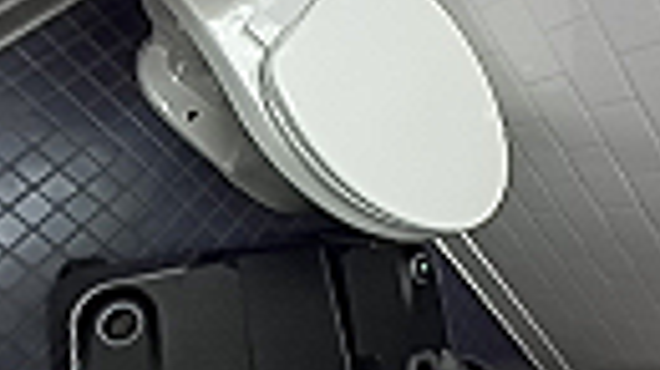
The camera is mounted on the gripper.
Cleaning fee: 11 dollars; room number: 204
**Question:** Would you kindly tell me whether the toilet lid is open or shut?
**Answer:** It is shut.

**Question:** Measure the straight-line distance from the surface at (596, 174) to the glossy white lid near (378, 98). I need it in centimetres.
**Answer:** 47.3 cm

**Question:** I wonder if the glossy white lid near (378, 98) is further away from the camera than the surface at (586, 250). Return a boolean.
**Answer:** false

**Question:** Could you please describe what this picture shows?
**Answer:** A tilted, blurry view of a bathroom with a white toilet, dark blue floor tiles, a pale tiled wall, and black gripper-like equipment along the bottom edge.

**Question:** What is the Euclidean distance between the surface at (586, 250) and the white tiled wall near (647, 134)? I need it in centimetres.
**Answer:** 37.0 cm

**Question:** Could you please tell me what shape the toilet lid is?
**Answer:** Rounded oval.

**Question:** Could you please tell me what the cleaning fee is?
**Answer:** 11 dollars

